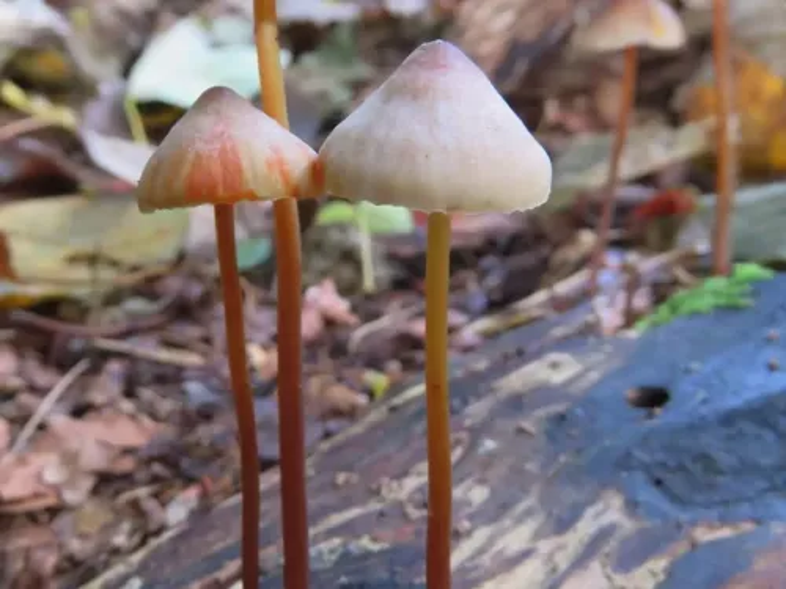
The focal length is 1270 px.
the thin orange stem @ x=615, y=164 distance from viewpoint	21.6 centimeters.
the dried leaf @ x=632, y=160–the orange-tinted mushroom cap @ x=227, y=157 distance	15.2 centimeters.
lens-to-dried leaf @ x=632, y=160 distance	26.8 centimeters.
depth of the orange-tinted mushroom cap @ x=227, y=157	13.3 centimeters.
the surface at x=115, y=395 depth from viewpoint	19.8 centimeters.
